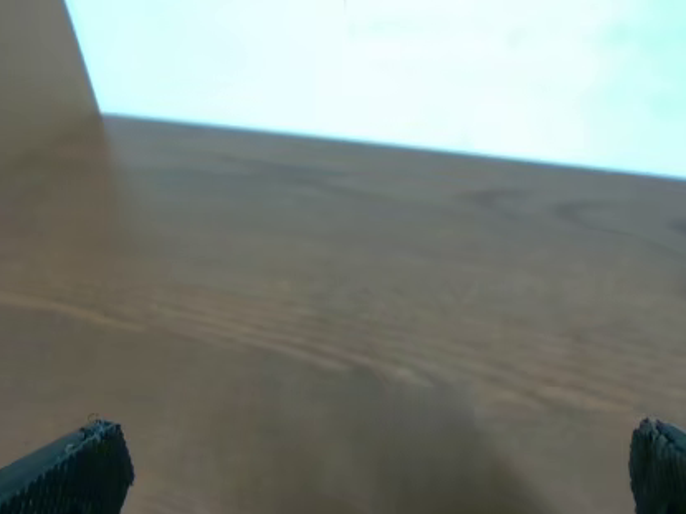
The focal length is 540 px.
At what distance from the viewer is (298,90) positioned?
641 millimetres

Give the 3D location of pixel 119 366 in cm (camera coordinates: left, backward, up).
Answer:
(15.9, -39.0, -7.8)

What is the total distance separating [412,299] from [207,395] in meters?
0.173

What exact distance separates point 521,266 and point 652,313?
109mm

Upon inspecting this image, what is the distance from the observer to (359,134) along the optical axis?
2.149 ft

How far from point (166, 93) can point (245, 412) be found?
19.49 inches

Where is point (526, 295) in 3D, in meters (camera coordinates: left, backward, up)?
(-0.151, -0.433, -0.031)

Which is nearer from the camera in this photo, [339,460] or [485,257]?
[339,460]

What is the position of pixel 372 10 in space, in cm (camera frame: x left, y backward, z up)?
(-3.1, -55.7, 25.5)

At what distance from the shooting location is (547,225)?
51.0 cm

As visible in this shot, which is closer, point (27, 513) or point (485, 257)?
point (27, 513)

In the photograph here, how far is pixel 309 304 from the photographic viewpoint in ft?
1.425

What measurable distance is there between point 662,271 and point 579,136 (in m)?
0.190

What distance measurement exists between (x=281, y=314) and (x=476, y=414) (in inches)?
6.58

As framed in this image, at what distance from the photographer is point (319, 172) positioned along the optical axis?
1.980 feet

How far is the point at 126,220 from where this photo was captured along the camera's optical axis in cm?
54.2

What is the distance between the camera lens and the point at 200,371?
0.383 m

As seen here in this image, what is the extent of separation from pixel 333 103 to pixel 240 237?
0.223 metres

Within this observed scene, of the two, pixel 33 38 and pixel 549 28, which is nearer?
pixel 549 28

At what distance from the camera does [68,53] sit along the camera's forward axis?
0.681 metres

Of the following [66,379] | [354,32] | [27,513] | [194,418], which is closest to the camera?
[27,513]

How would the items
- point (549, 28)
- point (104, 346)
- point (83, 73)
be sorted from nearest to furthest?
point (104, 346) → point (549, 28) → point (83, 73)

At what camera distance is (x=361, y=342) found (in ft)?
1.308
